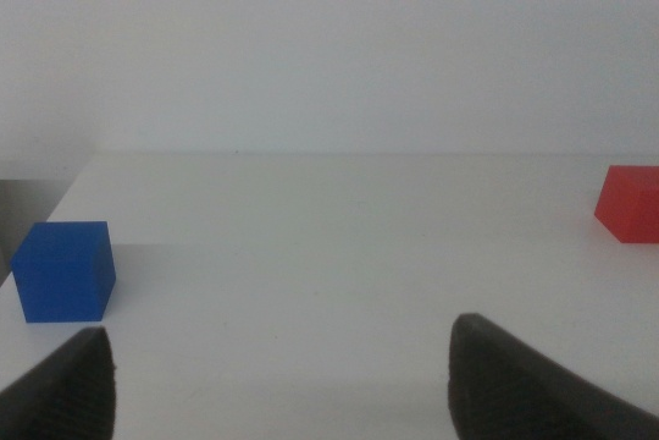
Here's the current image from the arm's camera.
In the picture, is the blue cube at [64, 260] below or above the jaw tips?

above

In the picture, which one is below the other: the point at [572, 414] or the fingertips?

the point at [572, 414]

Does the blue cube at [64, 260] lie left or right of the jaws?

left

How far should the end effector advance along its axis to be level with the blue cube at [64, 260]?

approx. 227 mm

